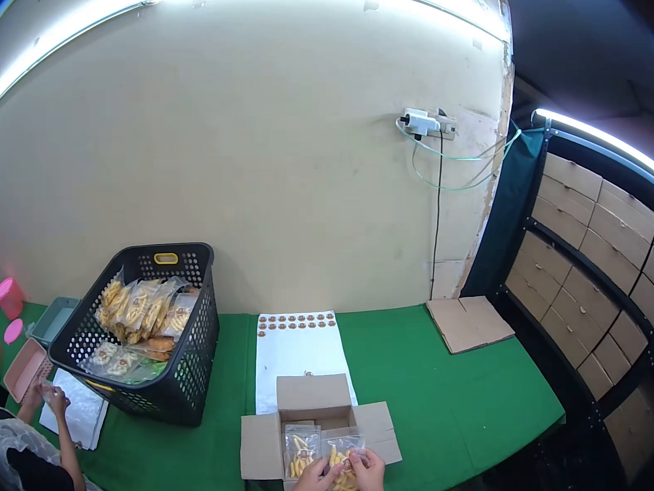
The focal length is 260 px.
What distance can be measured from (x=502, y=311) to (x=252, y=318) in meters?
1.215

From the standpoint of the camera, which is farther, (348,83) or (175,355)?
(348,83)

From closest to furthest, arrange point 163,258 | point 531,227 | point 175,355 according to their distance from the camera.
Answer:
point 175,355 < point 163,258 < point 531,227

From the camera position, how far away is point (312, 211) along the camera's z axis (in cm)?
84.9

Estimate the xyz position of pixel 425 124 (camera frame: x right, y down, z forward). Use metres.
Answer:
(0.299, -0.364, 0.667)

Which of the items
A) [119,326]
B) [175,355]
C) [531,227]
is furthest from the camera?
[531,227]

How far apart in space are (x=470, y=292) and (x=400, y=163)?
82.1cm

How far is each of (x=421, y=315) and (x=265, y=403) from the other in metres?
0.760

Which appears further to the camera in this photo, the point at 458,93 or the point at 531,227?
the point at 531,227

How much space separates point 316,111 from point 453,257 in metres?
0.837

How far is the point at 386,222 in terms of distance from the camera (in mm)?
898

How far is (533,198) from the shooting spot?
86.7 centimetres

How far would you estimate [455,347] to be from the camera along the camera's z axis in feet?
2.914

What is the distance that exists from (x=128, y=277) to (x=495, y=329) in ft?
5.283

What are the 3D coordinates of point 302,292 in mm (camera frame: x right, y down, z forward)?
(-95, 184, 991)

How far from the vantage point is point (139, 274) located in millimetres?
790

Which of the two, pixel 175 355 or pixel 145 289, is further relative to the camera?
pixel 145 289

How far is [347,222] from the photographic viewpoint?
0.875m

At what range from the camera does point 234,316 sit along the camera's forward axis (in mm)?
960

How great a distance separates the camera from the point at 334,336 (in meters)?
0.936

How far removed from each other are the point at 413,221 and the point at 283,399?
2.406 feet

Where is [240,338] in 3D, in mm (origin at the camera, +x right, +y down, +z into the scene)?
(-322, 348, 876)

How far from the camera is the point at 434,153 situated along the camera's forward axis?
742 millimetres
